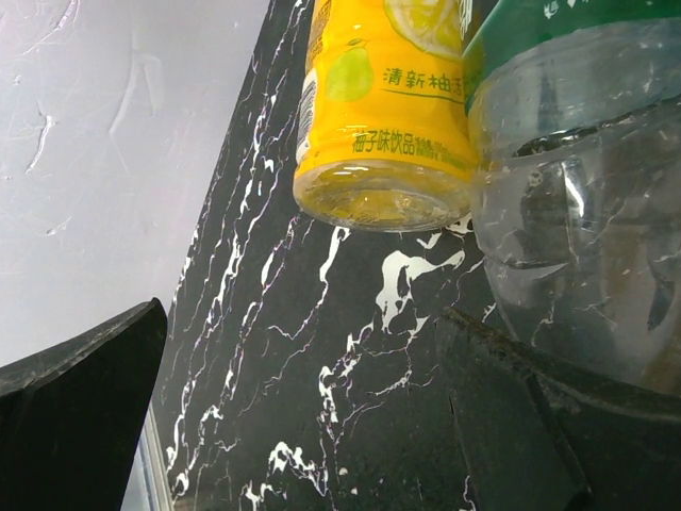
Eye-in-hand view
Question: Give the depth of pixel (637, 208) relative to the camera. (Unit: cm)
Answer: 10.3 centimetres

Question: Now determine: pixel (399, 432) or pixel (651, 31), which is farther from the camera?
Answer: pixel (399, 432)

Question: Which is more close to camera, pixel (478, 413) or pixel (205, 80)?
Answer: pixel (478, 413)

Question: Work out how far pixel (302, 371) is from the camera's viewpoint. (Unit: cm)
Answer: 28.1 centimetres

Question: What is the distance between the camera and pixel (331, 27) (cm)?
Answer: 16.7 centimetres

